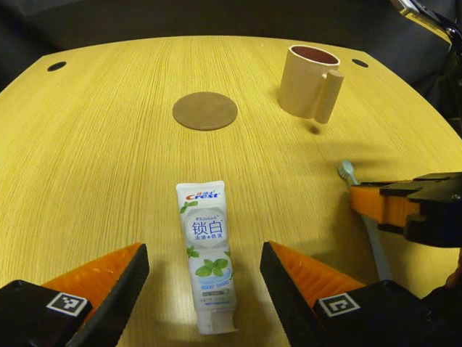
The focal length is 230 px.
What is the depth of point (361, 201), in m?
0.173
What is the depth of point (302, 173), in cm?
23.6
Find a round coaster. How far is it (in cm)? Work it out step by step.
Position in the image: (204, 110)
Edge pixels: (172, 111), (238, 111)
Apparent span = 238 - 172 = 66 px
True span: about 8.8 cm
Depth = focal length * true span / apparent span = 230 * 8.8 / 66 = 30.7 cm
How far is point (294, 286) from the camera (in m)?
0.090
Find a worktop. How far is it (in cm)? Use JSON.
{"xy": [52, 180], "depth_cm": 21.8}
